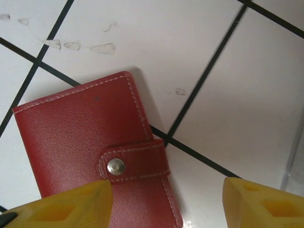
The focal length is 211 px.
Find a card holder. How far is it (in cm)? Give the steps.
Pixel: (82, 142)
Opposite edges: (39, 188), (164, 147)
Size in pixels = √((164 - 39)² + (188 - 147)²) = 132 px
True size ≈ 8.0 cm
Depth = focal length · true size / size in pixels = 211 · 8.0 / 132 = 12.8 cm
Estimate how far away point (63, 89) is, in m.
0.139
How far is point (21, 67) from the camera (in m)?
0.139
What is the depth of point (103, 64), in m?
0.137
